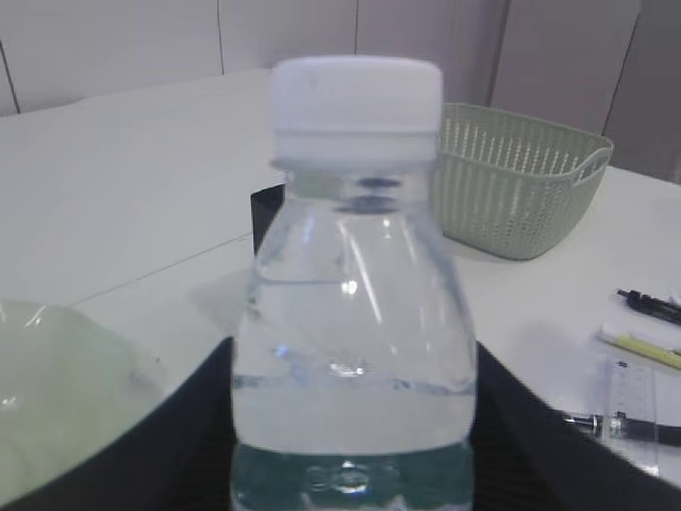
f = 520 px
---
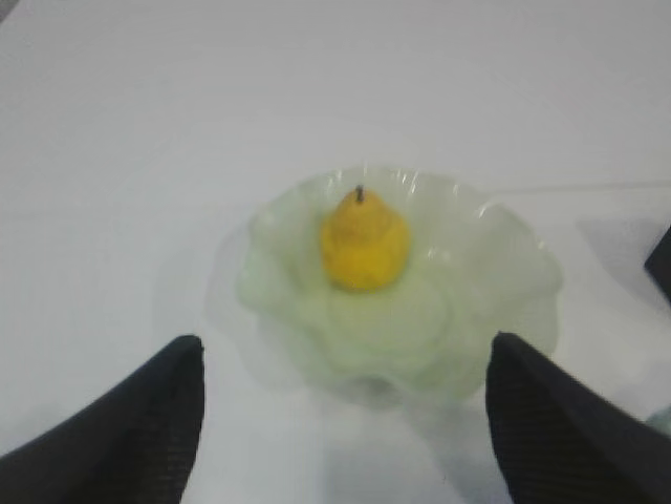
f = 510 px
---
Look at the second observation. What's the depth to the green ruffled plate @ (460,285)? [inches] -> around 16.5 inches
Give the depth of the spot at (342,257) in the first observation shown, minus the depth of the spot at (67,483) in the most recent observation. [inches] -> 1.2 inches
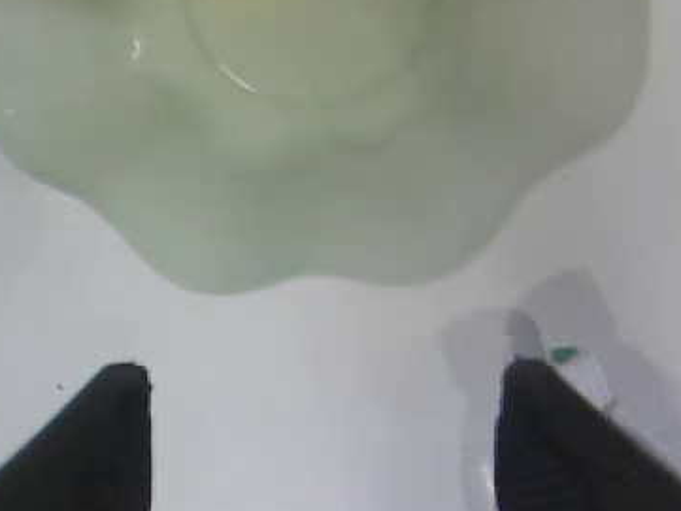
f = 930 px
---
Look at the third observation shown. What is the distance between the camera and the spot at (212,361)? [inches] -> around 13.2 inches
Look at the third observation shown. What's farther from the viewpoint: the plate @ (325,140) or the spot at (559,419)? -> the plate @ (325,140)
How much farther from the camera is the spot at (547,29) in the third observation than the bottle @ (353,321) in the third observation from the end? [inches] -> 9.1 inches
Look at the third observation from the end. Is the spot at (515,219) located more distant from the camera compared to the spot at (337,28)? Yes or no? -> no
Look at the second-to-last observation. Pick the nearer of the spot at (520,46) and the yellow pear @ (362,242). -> the yellow pear @ (362,242)
